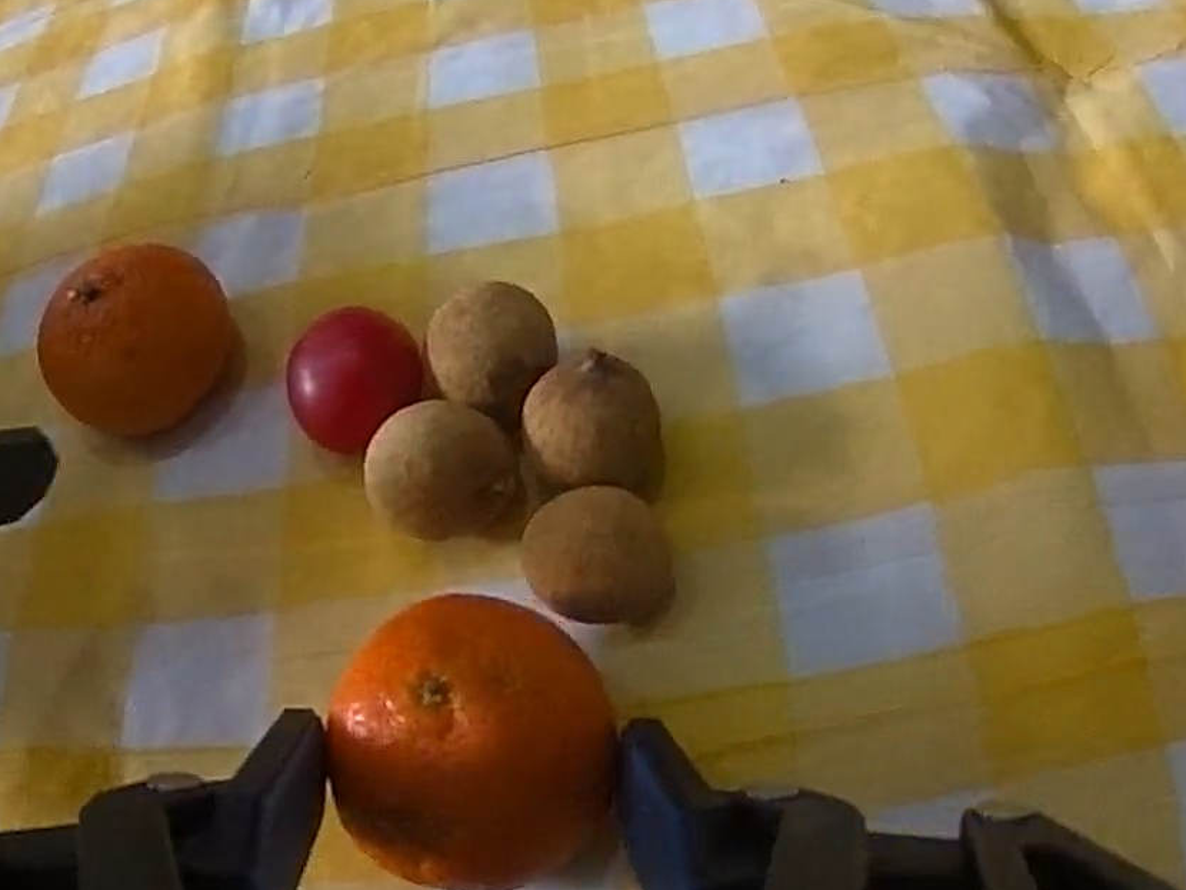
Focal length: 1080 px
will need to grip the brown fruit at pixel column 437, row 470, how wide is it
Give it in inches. Edge to edge, the brown fruit at pixel column 437, row 470 spans 1.1 inches.
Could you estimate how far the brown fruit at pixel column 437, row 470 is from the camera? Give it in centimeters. The brown fruit at pixel column 437, row 470 has a depth from the camera of 19.1 centimeters.
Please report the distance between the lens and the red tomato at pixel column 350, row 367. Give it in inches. From where the picture was taken, the red tomato at pixel column 350, row 367 is about 8.2 inches away.
